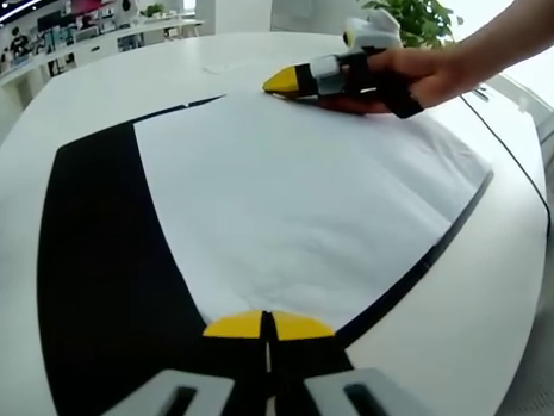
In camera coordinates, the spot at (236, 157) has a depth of 21 centimeters.
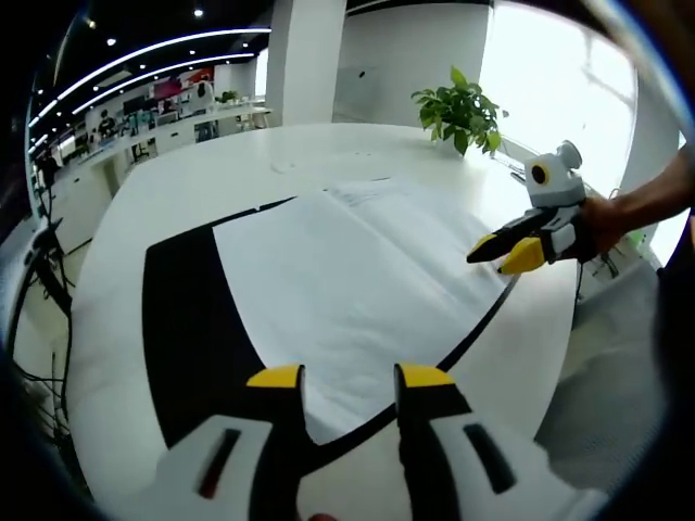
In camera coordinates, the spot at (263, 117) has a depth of 205 centimeters.
